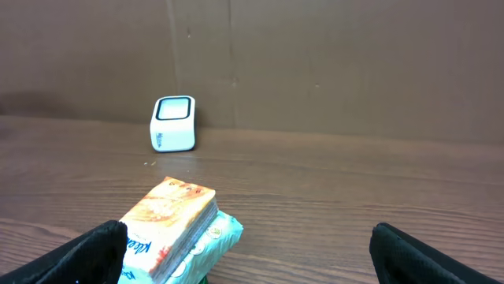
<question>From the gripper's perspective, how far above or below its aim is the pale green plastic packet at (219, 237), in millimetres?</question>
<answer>78 mm down</answer>
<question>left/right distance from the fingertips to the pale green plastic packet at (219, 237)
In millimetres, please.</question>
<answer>24 mm left</answer>
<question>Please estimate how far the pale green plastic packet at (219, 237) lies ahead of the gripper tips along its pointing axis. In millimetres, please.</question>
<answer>76 mm</answer>
